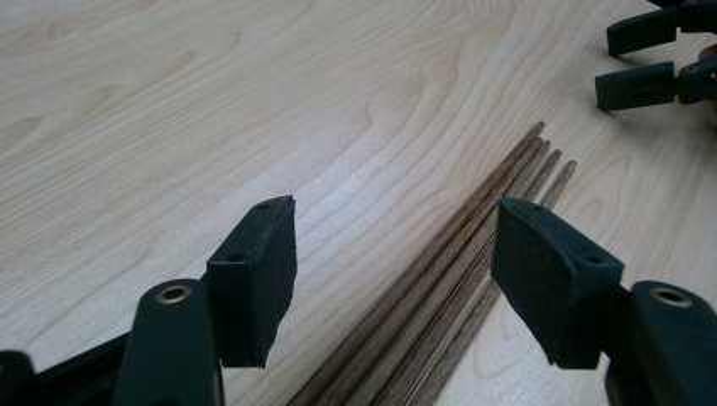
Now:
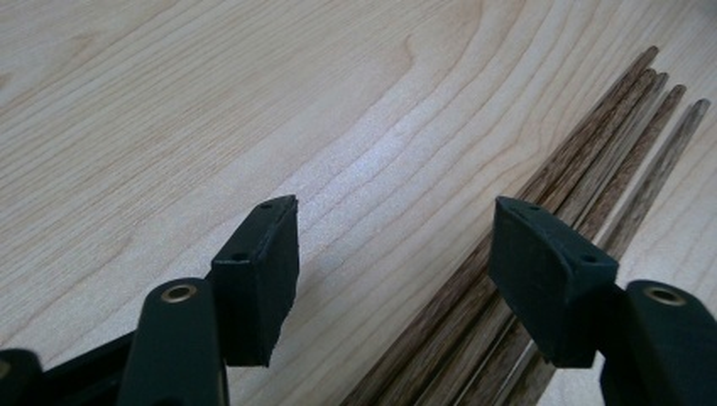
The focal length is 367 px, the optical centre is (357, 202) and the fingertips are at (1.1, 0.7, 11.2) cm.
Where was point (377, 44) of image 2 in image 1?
[344, 108]
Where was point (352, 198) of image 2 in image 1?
[325, 223]
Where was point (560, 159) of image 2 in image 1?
[476, 198]
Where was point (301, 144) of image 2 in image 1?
[286, 181]
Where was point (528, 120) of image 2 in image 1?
[454, 170]
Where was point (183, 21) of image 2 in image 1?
[189, 81]
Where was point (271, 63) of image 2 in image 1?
[261, 118]
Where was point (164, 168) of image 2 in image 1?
[176, 196]
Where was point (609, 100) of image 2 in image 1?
[510, 158]
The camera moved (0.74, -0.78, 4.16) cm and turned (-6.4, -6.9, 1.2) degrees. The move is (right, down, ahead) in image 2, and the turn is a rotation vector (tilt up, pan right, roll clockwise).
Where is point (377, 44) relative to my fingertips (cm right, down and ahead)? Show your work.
In image 1: (344, 108)
Lens distortion: small
Without the rotation = (344, 108) rotated by (6.4, 6.9, -1.2) degrees = (386, 62)
Shift in y = 62 - 44 = 18 px
Pixels from centre = 62 - 202 = -140 px
Depth = (focal length · move down - pixels from centre · move ahead) / shift = (367 · (-0.78) - (-140) · 4.16) / 18 = (-286.26 - (-582.4)) / 18 = 296.14 / 18 = 16.5 cm
Right of the camera = (x - centre x) · depth / focal length = (377 - 357) · 16.5 / 367 = 0.9 cm
Down from the camera = (y - centre y) · depth / focal length = (44 - 202) · 16.5 / 367 = -7.1 cm
From the fingertips = (right, down, depth) - fingertips = (0.9, -7.1, 16.5) - (1.1, 0.7, 11.2) = (-0.2, -7.8, 5.3) cm
Would the fingertips close on that exact spot? no
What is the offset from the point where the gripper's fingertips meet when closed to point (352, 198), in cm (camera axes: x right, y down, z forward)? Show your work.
In image 1: (325, 223)
Lens distortion: small
Without the rotation = (325, 223) rotated by (6.4, 6.9, -1.2) degrees = (369, 182)
Shift in x = 369 - 352 = 17 px
Pixels from centre = 369 - 357 = 12 px
Depth = (focal length · move right - pixels from centre · move ahead) / shift = (367 · 0.74 - 12 · 4.16) / 17 = (271.58 - 49.92) / 17 = 221.66 / 17 = 13.0 cm
Right of the camera = (x - centre x) · depth / focal length = (352 - 357) · 13.0 / 367 = -0.2 cm
Down from the camera = (y - centre y) · depth / focal length = (198 - 202) · 13.0 / 367 = -0.1 cm
From the fingertips = (right, down, depth) - fingertips = (-0.2, -0.1, 13.0) - (1.1, 0.7, 11.2) = (-1.3, -0.8, 1.8) cm
Would the fingertips close on that exact spot? no
